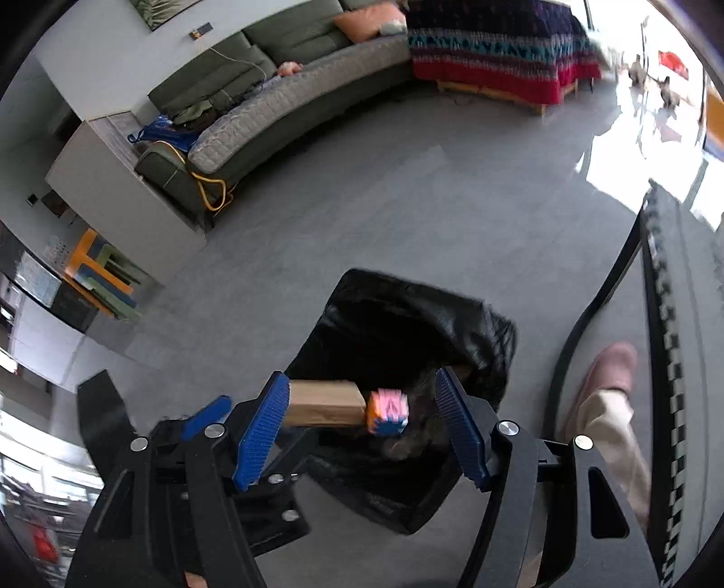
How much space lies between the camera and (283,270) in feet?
2.98

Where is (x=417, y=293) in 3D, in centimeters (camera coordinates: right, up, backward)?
(8.4, 1.8, -41.2)

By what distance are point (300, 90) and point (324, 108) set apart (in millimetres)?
193

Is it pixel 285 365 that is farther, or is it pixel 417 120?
pixel 417 120

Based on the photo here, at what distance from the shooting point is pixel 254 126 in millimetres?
1012

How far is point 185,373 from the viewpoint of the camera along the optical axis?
84.0cm

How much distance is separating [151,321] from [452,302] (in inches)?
54.39

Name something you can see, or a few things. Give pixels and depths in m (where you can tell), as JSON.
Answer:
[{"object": "box", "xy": [326, 402]}, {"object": "package", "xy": [388, 411], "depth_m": 0.294}, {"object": "bag", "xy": [407, 325], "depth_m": 0.499}]

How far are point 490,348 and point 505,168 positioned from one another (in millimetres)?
791

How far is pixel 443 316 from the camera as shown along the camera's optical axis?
0.38 m

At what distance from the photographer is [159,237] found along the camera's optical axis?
1.00m

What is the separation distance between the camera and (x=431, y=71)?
108.4cm

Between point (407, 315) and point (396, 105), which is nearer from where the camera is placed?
point (407, 315)

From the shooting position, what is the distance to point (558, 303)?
0.54 m

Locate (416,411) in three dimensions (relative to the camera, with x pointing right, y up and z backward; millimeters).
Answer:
(104, -202, -496)

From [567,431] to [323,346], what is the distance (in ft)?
1.71

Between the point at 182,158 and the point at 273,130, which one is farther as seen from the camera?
the point at 273,130

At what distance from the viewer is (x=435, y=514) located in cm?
42.3
